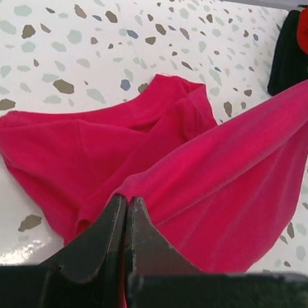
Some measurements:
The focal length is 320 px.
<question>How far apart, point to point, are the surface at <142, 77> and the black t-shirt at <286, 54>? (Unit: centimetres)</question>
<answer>Approximately 27.6 centimetres.</answer>
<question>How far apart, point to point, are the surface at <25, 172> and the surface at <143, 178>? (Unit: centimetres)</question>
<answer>Approximately 13.7 centimetres.</answer>
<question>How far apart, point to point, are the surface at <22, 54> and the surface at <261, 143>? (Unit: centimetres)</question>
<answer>Approximately 24.0 centimetres.</answer>
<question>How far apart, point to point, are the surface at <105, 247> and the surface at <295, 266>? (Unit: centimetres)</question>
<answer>Approximately 35.1 centimetres.</answer>
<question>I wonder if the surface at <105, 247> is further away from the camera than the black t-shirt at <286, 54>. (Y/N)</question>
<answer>N.</answer>
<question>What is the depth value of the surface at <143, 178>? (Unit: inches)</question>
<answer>Approximately 6.3 inches.</answer>
